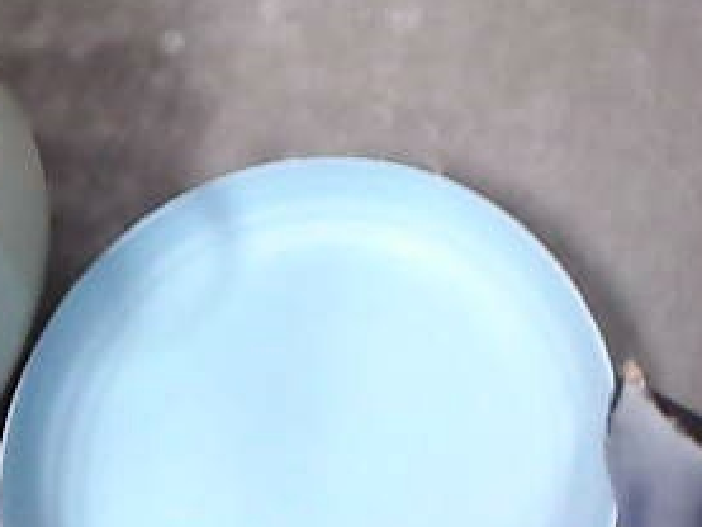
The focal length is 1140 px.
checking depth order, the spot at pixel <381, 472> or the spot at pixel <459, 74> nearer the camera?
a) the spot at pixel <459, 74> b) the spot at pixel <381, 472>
b
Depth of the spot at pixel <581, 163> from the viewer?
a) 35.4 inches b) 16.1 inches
b
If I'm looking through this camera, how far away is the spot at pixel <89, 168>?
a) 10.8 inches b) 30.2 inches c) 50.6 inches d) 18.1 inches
d
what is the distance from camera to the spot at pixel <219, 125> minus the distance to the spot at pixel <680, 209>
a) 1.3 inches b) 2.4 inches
b
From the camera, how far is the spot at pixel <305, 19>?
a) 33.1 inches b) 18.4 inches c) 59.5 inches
b
